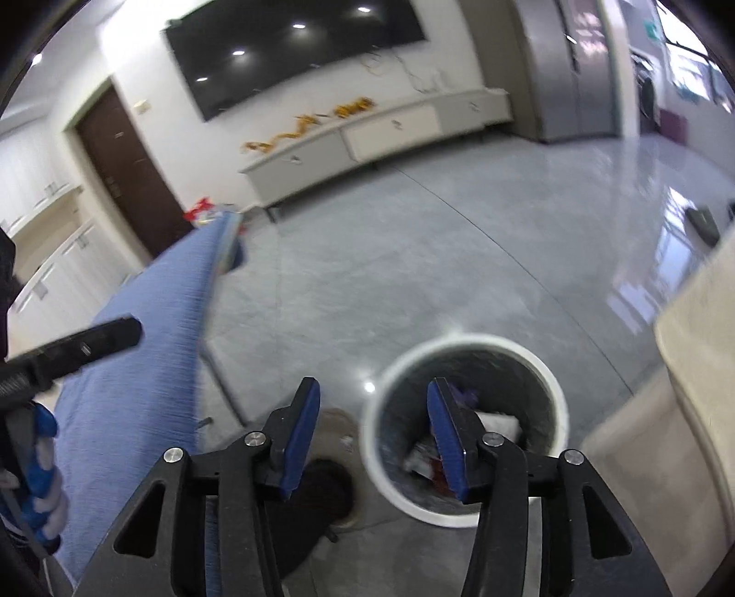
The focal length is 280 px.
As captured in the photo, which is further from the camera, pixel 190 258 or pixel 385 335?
pixel 385 335

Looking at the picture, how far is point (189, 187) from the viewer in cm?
155.1

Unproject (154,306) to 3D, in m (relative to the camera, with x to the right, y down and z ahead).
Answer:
(-0.297, -0.008, 0.301)

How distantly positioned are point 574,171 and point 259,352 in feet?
5.485

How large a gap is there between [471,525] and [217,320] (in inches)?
47.44

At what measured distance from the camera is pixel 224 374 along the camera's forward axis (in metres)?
0.863

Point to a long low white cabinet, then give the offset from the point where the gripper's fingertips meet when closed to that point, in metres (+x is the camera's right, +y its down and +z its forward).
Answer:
(381, 133), offset (0.051, -1.089, 1.304)

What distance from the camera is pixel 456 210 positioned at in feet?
3.509

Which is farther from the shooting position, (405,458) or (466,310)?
(466,310)

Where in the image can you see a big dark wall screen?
(294,51)

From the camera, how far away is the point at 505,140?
152.0 cm

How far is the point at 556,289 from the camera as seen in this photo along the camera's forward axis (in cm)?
66.3

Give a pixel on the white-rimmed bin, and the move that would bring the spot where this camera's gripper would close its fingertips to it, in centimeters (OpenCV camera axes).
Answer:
(466,517), offset (9.1, 16.4, 8.5)

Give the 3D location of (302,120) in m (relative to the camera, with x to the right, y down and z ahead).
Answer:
(-0.432, -1.180, 1.410)

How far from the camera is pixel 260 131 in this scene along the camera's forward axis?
145.4 cm

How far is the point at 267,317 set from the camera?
0.993m

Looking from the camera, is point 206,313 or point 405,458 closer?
point 206,313

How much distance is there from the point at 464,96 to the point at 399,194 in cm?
89.1

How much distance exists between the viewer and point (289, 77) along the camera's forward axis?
122.6 centimetres

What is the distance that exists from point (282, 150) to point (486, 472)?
169.5 cm
